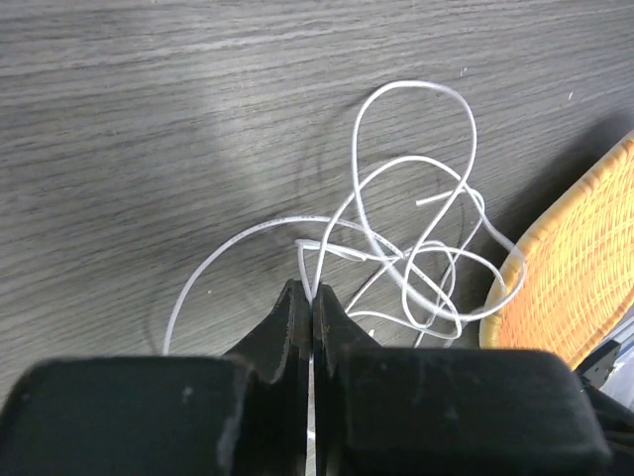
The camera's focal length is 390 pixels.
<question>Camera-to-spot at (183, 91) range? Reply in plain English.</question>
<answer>In camera coordinates, the spot at (183, 91) has a depth of 112 millimetres.</answer>
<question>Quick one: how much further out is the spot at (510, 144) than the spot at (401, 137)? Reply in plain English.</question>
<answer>Measured from the camera, the spot at (510, 144) sits behind the spot at (401, 137) by 41 millimetres.</answer>
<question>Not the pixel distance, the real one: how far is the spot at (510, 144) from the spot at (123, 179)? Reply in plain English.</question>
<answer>Going straight from the spot at (510, 144) to the spot at (123, 179) covers 185 millimetres.</answer>
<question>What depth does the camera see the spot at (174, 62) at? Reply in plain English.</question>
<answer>The spot at (174, 62) is at a depth of 108 millimetres.</answer>
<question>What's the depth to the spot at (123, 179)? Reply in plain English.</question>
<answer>The spot at (123, 179) is at a depth of 113 millimetres.</answer>
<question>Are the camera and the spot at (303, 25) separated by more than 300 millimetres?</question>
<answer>no</answer>
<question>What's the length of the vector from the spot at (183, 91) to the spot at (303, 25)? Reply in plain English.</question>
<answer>The spot at (183, 91) and the spot at (303, 25) are 44 millimetres apart.</answer>
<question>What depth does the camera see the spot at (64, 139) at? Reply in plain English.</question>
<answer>The z-distance from the camera to the spot at (64, 139) is 101 millimetres.</answer>
